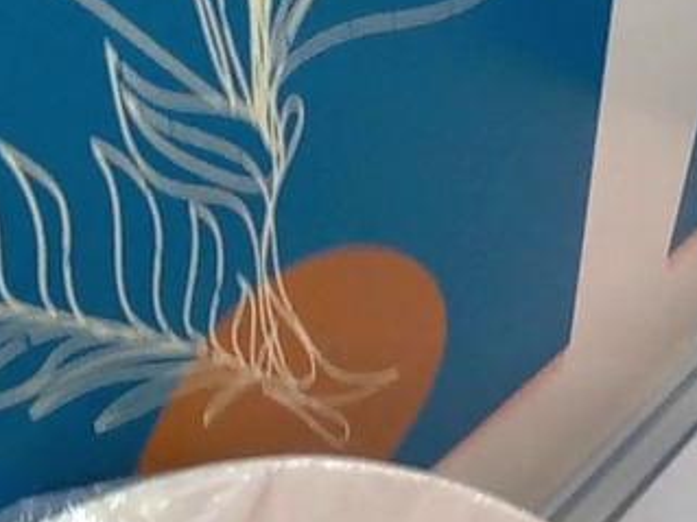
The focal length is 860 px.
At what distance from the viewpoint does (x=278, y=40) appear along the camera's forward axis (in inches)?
9.92

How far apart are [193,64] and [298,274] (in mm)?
89

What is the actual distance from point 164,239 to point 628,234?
316 millimetres

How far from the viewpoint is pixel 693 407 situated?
62.8 centimetres

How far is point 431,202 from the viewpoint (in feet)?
1.109

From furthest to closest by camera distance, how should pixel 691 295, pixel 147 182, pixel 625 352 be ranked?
pixel 691 295 → pixel 625 352 → pixel 147 182

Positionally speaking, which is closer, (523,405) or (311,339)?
(311,339)

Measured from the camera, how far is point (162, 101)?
0.776ft

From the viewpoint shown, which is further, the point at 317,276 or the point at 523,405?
the point at 523,405

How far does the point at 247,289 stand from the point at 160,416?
0.050 m

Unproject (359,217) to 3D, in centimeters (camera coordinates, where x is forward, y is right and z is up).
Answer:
(31.2, 0.5, 1.5)

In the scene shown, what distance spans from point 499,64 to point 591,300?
0.212m

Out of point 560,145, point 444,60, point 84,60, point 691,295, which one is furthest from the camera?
point 691,295

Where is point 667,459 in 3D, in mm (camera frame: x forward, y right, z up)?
(586, 229, -143)

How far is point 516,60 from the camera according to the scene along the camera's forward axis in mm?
333

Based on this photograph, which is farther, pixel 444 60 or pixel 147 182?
pixel 444 60

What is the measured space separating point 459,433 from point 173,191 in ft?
0.833

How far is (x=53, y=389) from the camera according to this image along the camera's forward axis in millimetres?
255

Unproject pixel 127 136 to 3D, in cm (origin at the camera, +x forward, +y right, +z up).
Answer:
(23.4, -5.5, 3.1)

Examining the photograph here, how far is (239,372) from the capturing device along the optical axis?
1.006 ft

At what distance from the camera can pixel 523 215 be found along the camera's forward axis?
39.2cm

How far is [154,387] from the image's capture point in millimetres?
282

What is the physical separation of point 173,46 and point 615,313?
1.237 ft
